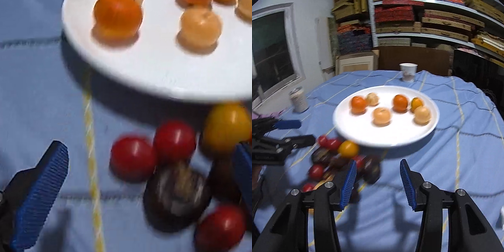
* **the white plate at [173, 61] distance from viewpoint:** 236 mm.
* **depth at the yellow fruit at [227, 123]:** 172 mm.
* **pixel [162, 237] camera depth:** 163 mm.
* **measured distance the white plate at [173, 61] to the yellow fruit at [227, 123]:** 91 mm.
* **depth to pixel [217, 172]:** 161 mm.
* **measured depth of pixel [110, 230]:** 167 mm.
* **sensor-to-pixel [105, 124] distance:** 211 mm.
